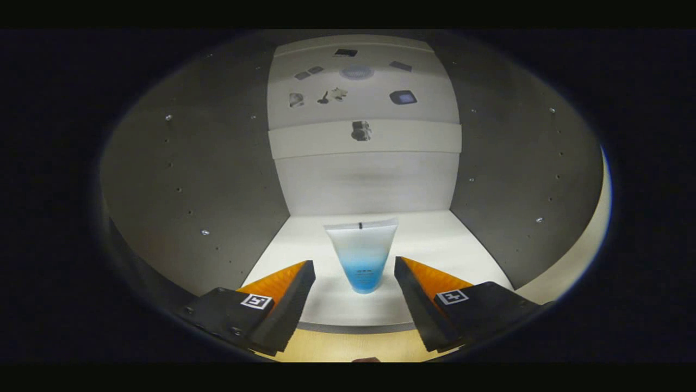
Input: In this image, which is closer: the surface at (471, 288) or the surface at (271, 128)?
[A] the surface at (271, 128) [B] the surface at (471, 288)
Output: B
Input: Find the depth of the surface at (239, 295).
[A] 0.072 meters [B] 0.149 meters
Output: A
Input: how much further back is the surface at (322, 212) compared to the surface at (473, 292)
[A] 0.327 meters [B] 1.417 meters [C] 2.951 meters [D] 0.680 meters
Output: A
